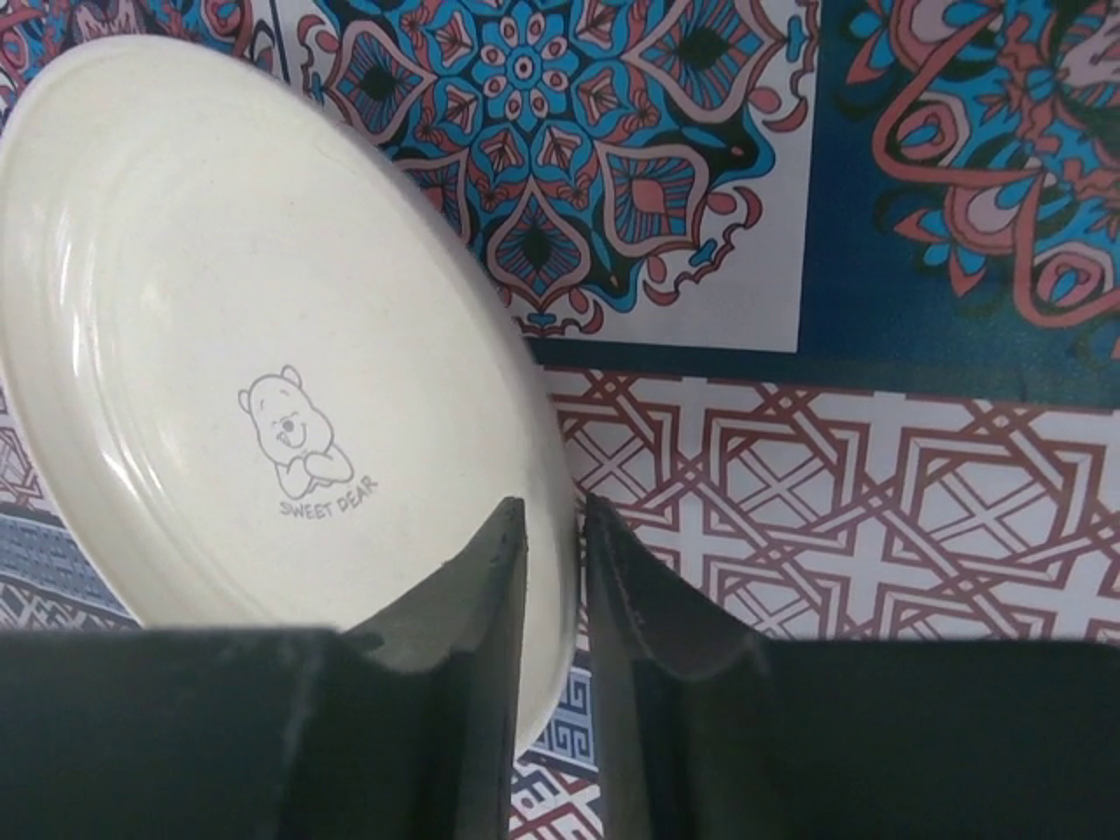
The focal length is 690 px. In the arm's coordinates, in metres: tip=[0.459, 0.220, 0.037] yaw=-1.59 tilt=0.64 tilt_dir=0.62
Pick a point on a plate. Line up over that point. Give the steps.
Plate: pixel (273, 384)
Where the gripper would land: (555, 509)
Offset right in the picture ≈ -0.087 m
Offset up in the picture ≈ 0.015 m
Picture right, in the arm's axes = (cos(yaw), sin(yaw)) = (cos(-1.59), sin(-1.59)) = (-0.019, -1.000)
Picture up, in the arm's axes = (-sin(yaw), cos(yaw)) = (1.000, -0.019)
Move = offset right * picture right + offset up * picture up = -0.087 * (-0.019, -1.000) + 0.015 * (1.000, -0.019) = (0.017, 0.087) m
Target = tip + move = (0.459, 0.220) + (0.017, 0.087) = (0.476, 0.307) m
Length of the move = sqrt(0.017^2 + 0.087^2) = 0.089 m
Lined up before the move (within 0.02 m)? 0.089 >= 0.02, so no
